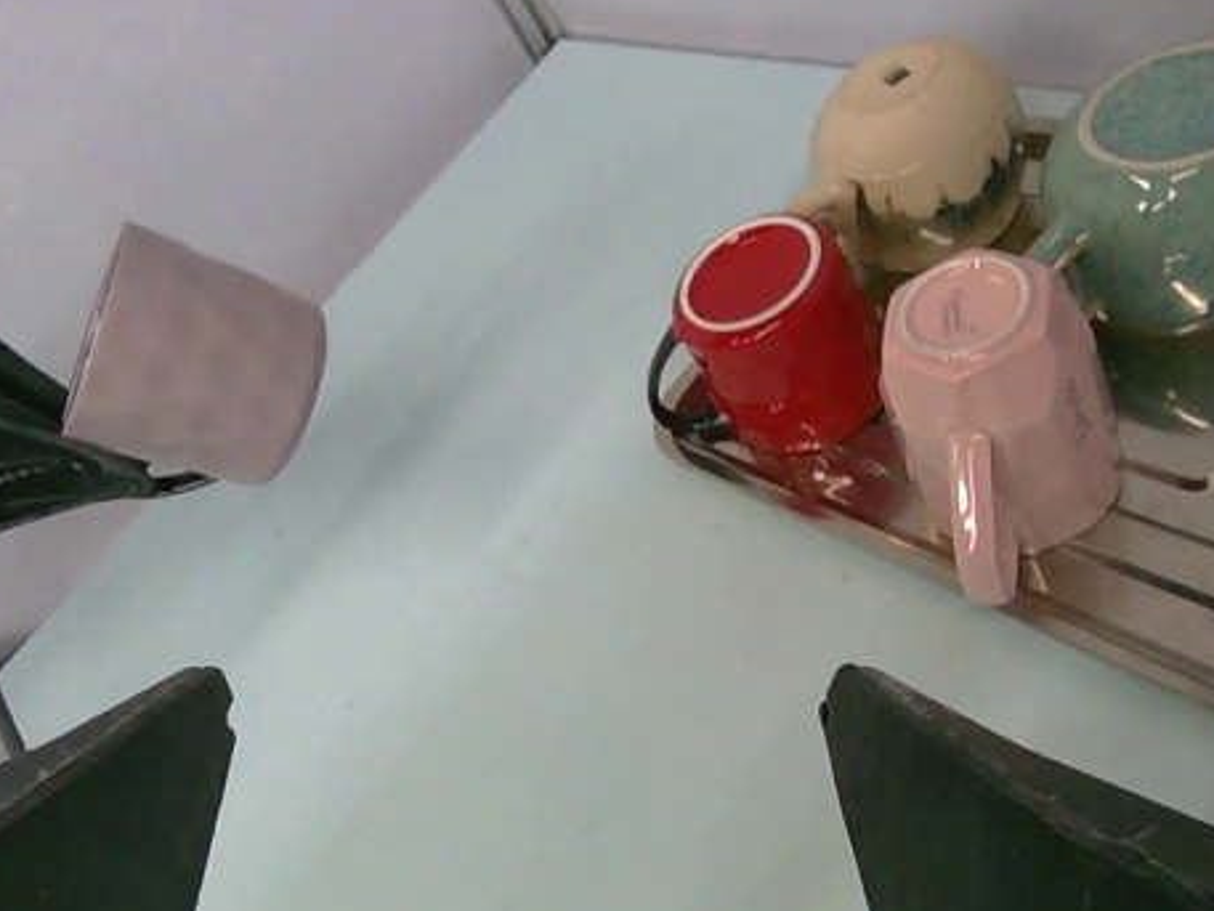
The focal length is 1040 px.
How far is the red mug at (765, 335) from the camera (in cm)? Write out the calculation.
Physical span: about 11.0 cm
Endpoints: (765, 219), (765, 450)
Span in pixels = 450 - 219 = 231 px
Distance from the camera = focal length * physical span / span in pixels = 1040 * 11.0 / 231 = 49.5 cm
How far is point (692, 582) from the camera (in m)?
0.513
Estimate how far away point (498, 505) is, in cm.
61.5
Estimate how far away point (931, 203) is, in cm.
49.1
